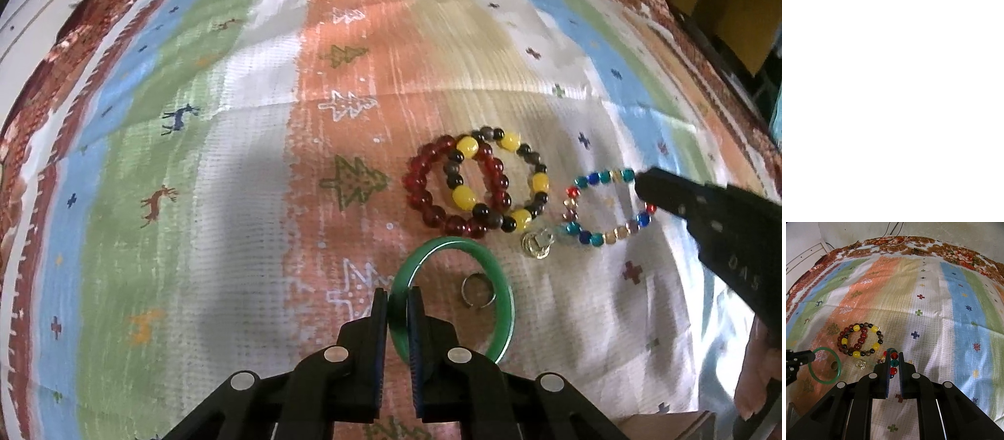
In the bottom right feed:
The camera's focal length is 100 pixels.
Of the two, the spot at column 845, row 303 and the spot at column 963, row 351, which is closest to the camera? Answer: The spot at column 963, row 351
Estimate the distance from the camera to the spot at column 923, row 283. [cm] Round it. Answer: 29 centimetres
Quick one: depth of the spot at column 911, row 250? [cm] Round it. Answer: 50 centimetres
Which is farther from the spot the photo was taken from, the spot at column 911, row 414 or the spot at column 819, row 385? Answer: The spot at column 819, row 385
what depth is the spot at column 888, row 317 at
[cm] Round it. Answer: 23 centimetres
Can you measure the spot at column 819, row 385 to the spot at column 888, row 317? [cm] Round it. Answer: 22 centimetres
